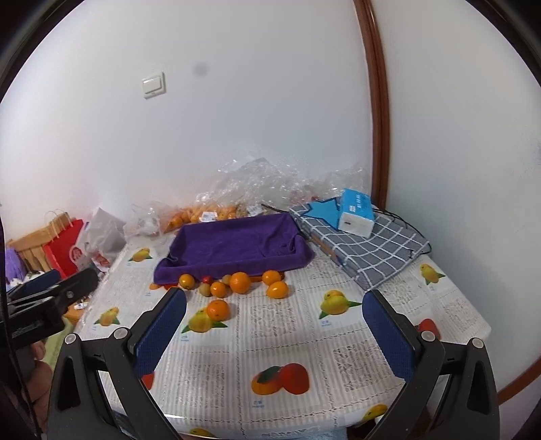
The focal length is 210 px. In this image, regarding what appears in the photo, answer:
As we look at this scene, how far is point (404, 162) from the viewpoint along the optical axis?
0.595 m

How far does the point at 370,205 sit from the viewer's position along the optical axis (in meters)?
0.526

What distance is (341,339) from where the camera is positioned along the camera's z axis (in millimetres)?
286

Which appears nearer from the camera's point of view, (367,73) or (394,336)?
(394,336)

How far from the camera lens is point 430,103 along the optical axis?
38.2 centimetres

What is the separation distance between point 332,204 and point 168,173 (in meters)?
0.588

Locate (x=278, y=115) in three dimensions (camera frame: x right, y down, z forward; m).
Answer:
(0.013, -0.387, 0.631)

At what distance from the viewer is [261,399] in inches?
8.47

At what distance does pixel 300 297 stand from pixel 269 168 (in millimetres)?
470

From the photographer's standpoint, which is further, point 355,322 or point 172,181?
point 172,181

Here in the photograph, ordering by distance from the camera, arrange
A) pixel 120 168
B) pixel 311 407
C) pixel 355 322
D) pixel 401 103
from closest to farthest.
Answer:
pixel 311 407, pixel 355 322, pixel 401 103, pixel 120 168

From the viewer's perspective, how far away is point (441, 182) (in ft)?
1.453

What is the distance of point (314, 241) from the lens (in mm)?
514

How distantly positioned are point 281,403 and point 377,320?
225 millimetres

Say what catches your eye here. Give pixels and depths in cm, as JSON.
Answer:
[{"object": "blue box", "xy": [354, 216], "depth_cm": 48.3}, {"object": "fruit", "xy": [233, 282], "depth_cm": 38.8}, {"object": "folded checked cloth", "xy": [382, 250], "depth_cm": 44.5}]

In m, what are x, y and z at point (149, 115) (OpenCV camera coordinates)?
(-0.443, -0.409, 0.562)

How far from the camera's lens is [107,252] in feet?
2.012

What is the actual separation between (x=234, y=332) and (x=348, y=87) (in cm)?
81.2
